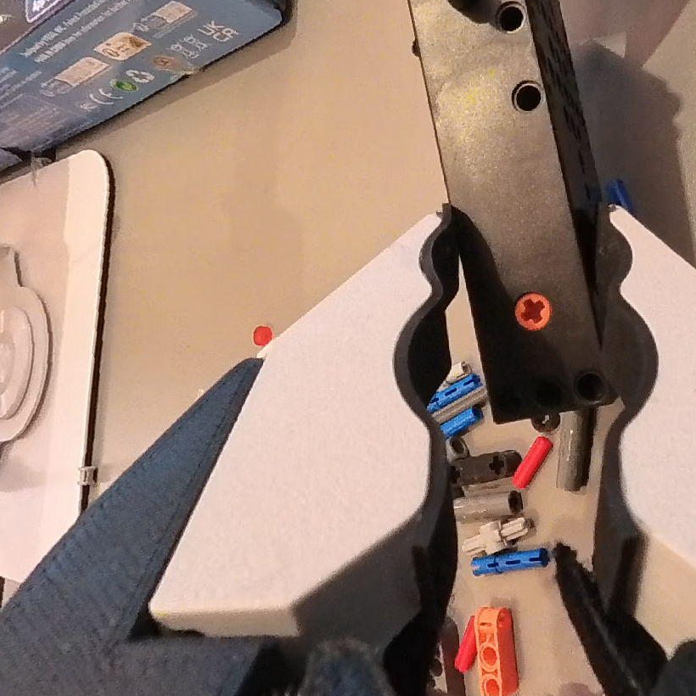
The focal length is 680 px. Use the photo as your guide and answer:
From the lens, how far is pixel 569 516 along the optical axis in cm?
18.2

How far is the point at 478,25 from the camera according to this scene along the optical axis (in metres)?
0.13

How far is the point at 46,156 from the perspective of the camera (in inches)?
18.09

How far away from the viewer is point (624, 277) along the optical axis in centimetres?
10.4

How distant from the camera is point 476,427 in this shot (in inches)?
8.17

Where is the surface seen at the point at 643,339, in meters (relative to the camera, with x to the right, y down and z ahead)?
(0.042, -0.001, 0.090)

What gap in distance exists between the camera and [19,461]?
439 mm

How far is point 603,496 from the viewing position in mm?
72

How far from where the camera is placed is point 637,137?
0.17m

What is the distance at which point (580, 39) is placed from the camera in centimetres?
18.5

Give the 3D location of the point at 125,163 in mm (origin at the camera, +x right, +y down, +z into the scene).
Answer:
(-107, -98, 387)

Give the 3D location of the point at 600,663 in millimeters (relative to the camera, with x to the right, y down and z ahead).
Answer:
(62, 76, 162)
